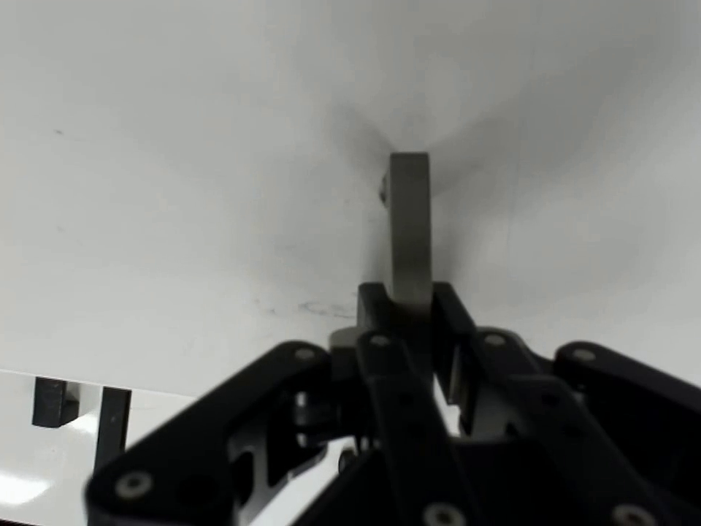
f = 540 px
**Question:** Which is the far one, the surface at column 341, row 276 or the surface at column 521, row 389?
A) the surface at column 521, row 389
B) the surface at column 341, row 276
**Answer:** B

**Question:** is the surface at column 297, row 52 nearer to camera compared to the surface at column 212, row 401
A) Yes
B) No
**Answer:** B

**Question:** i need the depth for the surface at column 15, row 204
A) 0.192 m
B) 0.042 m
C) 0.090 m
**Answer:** A

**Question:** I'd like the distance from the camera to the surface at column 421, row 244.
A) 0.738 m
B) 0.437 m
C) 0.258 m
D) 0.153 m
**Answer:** D

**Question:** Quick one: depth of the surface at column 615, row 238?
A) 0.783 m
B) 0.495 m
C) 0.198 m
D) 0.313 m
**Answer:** C

